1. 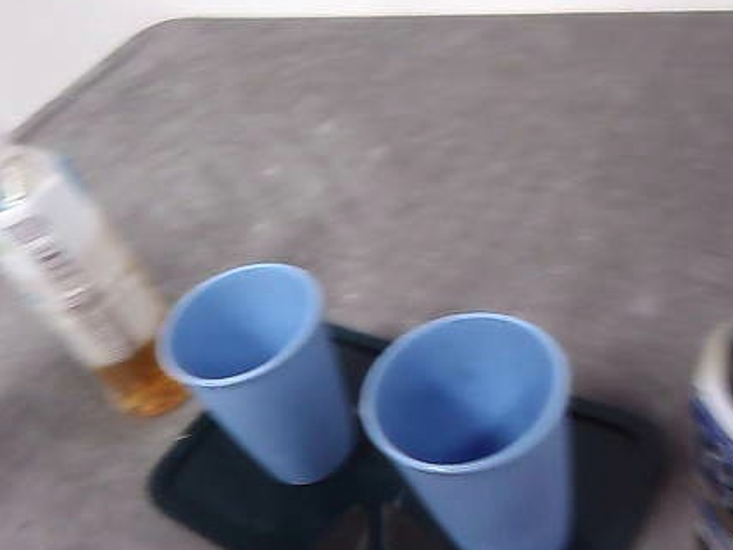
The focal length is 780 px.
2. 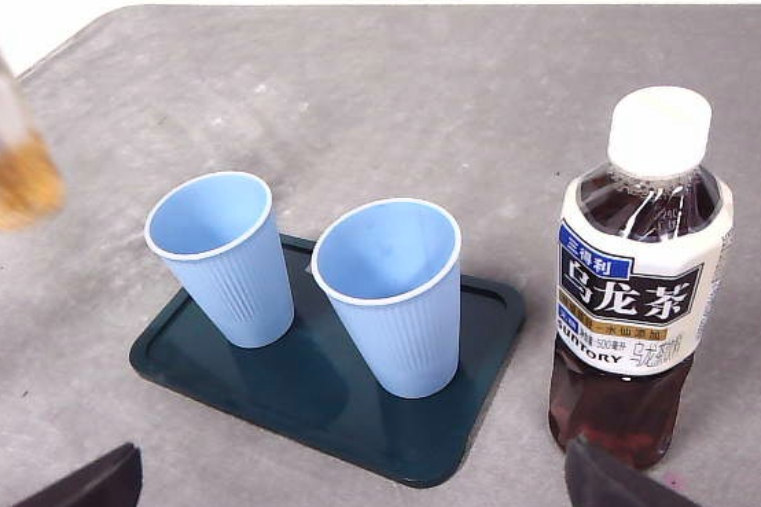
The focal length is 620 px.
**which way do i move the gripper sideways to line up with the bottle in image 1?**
left

